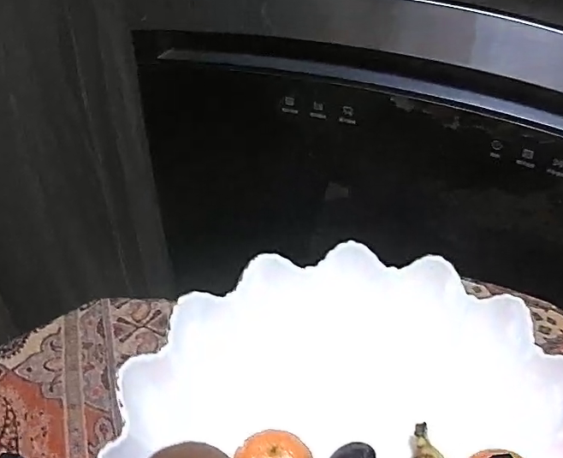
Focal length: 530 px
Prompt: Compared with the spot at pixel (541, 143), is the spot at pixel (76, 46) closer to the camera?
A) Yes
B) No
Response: B)

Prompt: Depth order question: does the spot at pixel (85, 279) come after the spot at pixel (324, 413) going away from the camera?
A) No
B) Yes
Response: B)

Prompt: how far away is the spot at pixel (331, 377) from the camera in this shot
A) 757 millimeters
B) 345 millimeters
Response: B)

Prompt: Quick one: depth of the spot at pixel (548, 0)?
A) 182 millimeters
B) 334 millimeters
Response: B)

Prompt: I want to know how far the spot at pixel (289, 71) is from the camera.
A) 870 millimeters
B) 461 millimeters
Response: B)

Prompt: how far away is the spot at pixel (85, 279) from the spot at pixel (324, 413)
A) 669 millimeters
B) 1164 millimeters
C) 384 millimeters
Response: C)

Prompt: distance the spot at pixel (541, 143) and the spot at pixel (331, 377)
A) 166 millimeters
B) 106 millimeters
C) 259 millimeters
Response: C)

